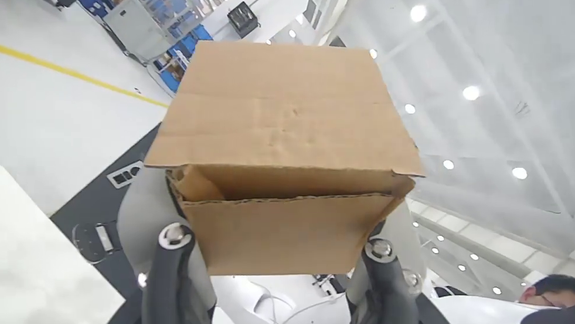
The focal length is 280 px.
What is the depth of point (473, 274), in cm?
699.7
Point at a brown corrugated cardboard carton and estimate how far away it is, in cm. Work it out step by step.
Pixel: (287, 150)
Edges: (146, 157), (418, 157)
Apparent span = 418 - 146 = 272 px
Real span ~ 8.4 cm
Distance = focal length * real span / apparent span = 280 * 8.4 / 272 = 8.6 cm
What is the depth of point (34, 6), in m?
3.103
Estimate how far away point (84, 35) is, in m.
4.016
